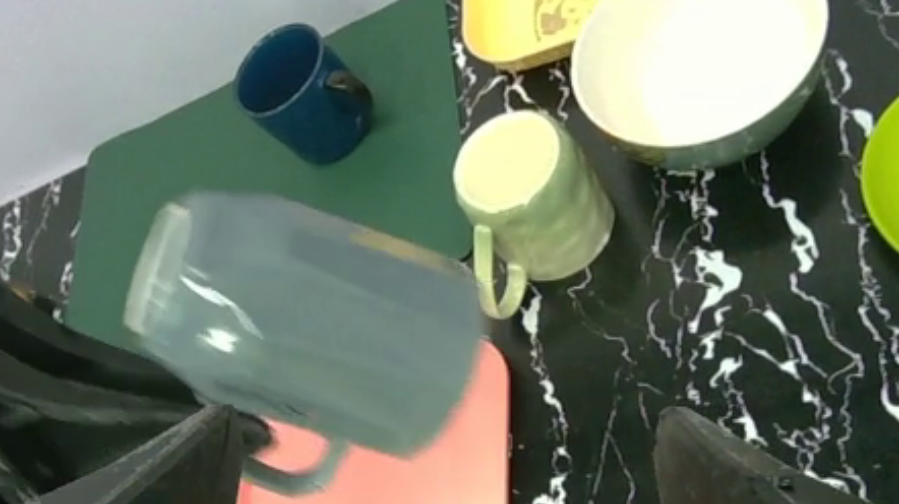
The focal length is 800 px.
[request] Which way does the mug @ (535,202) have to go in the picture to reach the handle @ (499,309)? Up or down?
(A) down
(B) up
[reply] (A)
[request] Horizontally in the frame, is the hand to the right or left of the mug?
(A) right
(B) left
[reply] (B)
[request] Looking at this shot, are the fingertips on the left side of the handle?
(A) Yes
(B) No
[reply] (A)
